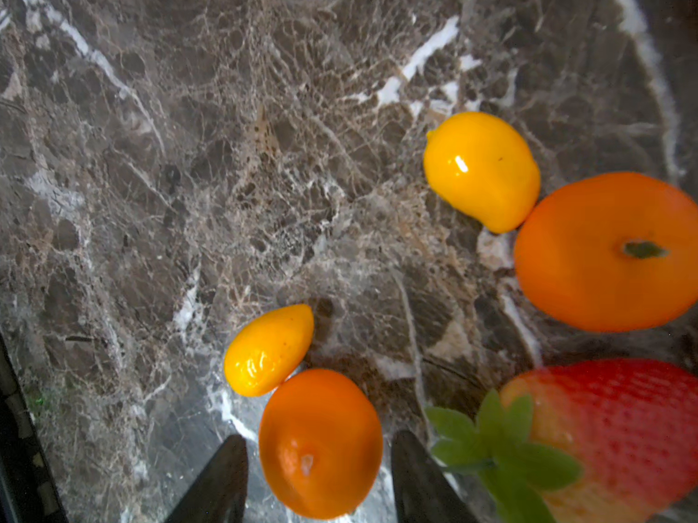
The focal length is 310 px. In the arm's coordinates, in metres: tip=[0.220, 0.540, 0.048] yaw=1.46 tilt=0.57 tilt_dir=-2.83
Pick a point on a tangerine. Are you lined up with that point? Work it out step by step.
Tangerine: pixel (320, 462)
Going straight down, the gripper lands at: (316, 448)
Gap right in the picture ≈ 0.003 m
Gap up in the picture ≈ -0.001 m
Picture right, in the arm's axes = (cos(yaw), sin(yaw)) = (cos(1.46), sin(1.46)) = (0.111, 0.994)
Picture up, in the arm's axes = (-sin(yaw), cos(yaw)) = (-0.994, 0.111)
Move = gap right × picture right + gap up × picture up = 0.003 × (0.111, 0.994) + (-0.001) × (-0.994, 0.111) = (0.001, 0.003) m
Goal = tip + move = (0.220, 0.540) + (0.001, 0.003) = (0.221, 0.543) m
Length of the move = √(0.001² + 0.003²) = 0.003 m
Lined up (within 0.02 m)? 0.003 < 0.02, so yes
